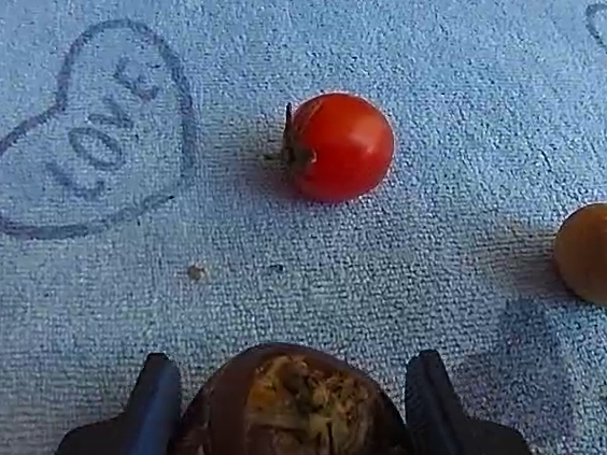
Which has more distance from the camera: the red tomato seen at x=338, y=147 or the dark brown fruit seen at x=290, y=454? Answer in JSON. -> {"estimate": "red tomato"}
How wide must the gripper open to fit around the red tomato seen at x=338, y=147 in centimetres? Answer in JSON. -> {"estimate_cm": 2.7}
